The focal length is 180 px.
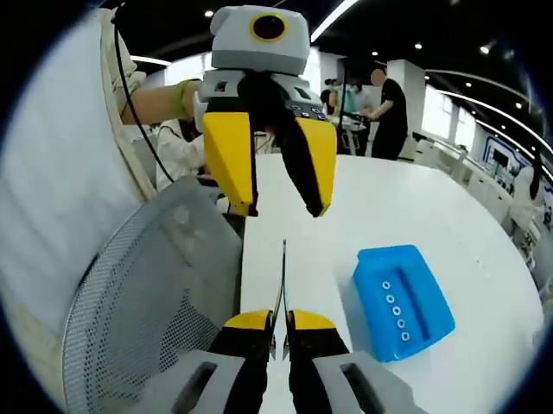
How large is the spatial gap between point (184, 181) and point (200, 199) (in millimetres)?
40

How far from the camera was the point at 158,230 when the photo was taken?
0.628 feet

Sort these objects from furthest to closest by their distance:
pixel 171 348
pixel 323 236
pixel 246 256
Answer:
pixel 323 236, pixel 246 256, pixel 171 348

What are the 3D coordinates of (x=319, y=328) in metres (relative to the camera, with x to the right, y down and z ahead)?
(0.020, 0.052, 0.077)

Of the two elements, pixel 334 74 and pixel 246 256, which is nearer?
pixel 246 256

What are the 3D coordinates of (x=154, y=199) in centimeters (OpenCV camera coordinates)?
(-15.5, -2.8, 18.9)

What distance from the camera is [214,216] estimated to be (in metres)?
0.29

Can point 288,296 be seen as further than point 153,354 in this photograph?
Yes

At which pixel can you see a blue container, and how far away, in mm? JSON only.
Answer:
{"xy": [423, 302], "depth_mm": 197}

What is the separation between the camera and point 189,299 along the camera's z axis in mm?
204

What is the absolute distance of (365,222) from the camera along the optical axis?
1.256ft

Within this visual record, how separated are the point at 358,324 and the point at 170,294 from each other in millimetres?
252

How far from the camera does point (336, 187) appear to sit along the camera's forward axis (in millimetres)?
510

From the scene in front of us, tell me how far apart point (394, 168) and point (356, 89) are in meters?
1.31

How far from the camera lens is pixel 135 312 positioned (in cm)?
14.1

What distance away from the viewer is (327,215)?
401 mm

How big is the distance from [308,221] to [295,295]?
0.18 meters

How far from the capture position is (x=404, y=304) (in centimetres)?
21.5
